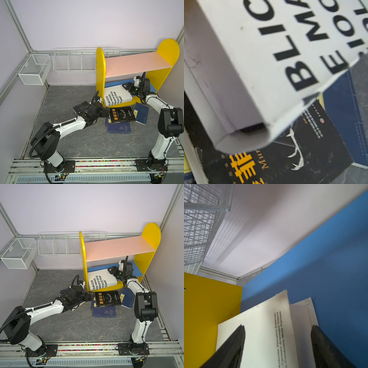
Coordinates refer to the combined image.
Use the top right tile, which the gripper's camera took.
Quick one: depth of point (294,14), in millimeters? around 108 millimeters
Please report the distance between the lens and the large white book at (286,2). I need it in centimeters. around 10.7 centimeters
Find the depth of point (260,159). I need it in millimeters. around 250 millimeters
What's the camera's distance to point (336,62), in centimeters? around 11.4 centimeters
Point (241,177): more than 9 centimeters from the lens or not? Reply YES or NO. YES
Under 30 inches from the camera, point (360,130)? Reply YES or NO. YES
